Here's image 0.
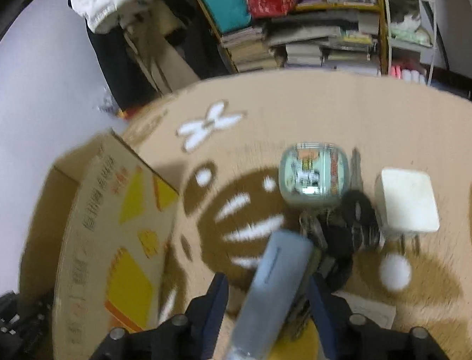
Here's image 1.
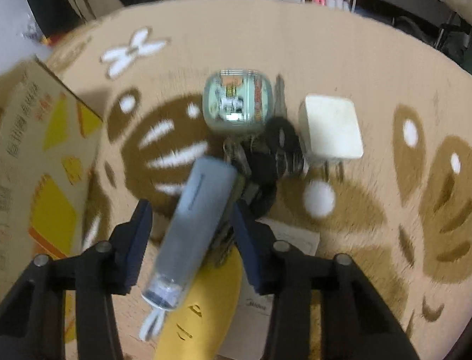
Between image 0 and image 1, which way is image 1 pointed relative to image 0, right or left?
right
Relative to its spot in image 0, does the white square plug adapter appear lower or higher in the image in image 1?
higher
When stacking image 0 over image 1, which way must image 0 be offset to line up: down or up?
up
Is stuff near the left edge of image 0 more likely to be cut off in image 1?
yes
